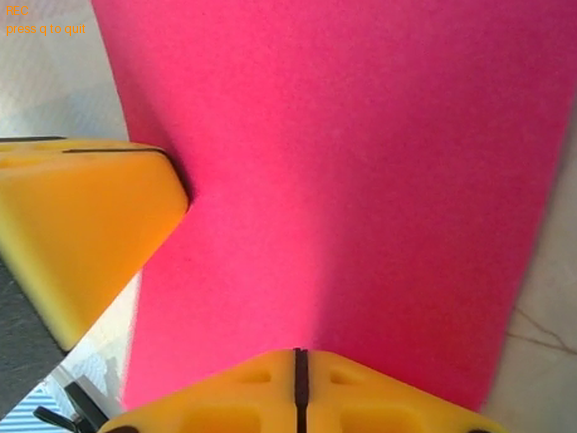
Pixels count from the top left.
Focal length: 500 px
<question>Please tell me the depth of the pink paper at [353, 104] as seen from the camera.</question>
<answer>6.8 cm</answer>
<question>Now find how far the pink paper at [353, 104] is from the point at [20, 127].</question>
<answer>16.9 cm</answer>
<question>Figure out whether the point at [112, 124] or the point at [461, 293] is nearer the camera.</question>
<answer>the point at [461, 293]</answer>
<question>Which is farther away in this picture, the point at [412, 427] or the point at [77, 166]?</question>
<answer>the point at [77, 166]</answer>
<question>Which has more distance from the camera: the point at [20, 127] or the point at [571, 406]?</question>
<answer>the point at [20, 127]</answer>
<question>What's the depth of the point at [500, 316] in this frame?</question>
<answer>6.7 cm</answer>
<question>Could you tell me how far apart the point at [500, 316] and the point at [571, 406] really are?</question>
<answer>1.4 cm</answer>
